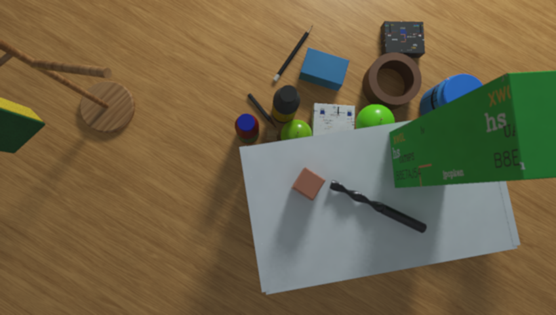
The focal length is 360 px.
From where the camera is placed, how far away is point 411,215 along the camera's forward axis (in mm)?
442

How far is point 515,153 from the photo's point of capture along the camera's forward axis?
232 mm

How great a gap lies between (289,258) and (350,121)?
375mm

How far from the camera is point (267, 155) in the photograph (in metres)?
0.442

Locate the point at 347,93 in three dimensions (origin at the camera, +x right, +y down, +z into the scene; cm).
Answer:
(14.6, -13.5, 75.8)

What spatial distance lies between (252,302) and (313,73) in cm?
46.7

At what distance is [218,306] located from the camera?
0.699 metres

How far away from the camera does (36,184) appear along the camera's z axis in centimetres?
70.9

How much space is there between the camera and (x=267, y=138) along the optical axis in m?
0.719

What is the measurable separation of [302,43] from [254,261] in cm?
46.1

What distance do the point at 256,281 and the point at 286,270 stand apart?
30.6 cm

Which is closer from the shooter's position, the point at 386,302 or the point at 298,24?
the point at 386,302

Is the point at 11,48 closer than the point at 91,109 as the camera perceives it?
Yes

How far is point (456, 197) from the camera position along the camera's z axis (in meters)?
0.447

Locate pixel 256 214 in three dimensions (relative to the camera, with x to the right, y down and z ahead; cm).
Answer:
(-2.7, 6.9, 43.3)

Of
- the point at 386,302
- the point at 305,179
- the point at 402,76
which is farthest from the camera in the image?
the point at 402,76

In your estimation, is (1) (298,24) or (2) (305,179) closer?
(2) (305,179)

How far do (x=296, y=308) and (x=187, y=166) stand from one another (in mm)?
355

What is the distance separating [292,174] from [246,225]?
31.2 centimetres

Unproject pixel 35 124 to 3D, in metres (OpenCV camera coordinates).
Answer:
(-0.397, -0.054, 0.586)

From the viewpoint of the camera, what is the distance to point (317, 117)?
72.0 cm

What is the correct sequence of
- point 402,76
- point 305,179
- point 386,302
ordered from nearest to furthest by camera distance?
1. point 305,179
2. point 386,302
3. point 402,76

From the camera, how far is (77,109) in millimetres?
728
